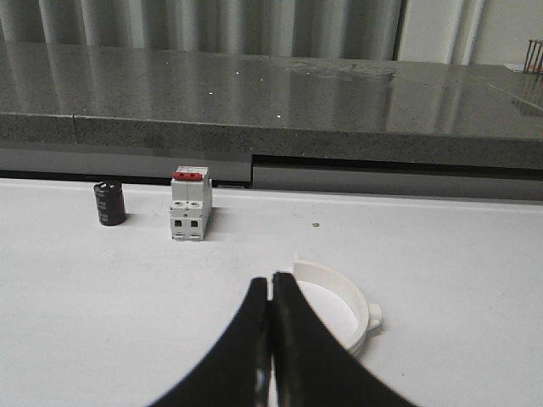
Looking at this photo, what's the depth of the spot at (x=376, y=362)? Report lengths in cm.
32.9 cm.
depth from camera for the spot at (x=526, y=259)
Report lengths in cm.
46.5 cm.
Looking at this photo, what's the depth of the spot at (x=492, y=302)? Report lengths in cm.
39.8 cm.
